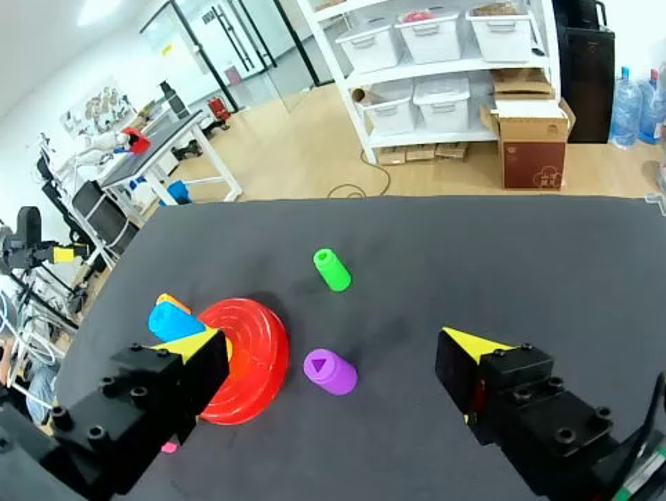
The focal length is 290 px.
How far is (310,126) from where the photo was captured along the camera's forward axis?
2539mm

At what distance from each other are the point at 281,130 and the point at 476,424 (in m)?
3.02

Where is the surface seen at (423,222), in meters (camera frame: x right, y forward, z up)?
(0.118, 0.369, 0.036)

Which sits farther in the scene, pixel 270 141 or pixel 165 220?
pixel 270 141

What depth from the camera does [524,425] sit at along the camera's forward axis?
4.8cm

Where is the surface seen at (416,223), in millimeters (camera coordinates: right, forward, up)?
(109, 371, 35)

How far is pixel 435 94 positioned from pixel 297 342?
57.32 inches

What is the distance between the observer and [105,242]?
1740 millimetres

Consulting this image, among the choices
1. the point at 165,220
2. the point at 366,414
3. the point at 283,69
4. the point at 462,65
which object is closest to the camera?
the point at 366,414

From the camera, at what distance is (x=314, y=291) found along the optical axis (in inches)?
14.53

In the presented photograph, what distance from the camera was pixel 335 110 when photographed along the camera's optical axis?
258.9 cm

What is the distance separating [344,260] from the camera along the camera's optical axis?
38.0 cm

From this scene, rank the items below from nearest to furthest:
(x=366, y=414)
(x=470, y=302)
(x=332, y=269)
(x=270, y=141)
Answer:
1. (x=366, y=414)
2. (x=470, y=302)
3. (x=332, y=269)
4. (x=270, y=141)

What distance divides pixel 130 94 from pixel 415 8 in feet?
14.44

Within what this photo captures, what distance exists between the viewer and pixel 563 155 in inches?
37.03

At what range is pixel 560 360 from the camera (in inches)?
7.79

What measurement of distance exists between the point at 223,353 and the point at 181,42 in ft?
17.28

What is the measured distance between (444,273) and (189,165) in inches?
148.18

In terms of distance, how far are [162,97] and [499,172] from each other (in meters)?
4.63

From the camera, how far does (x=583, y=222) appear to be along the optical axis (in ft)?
0.86

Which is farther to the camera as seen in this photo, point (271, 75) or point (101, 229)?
point (271, 75)

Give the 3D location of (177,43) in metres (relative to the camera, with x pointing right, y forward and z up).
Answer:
(-2.594, 3.376, 3.310)
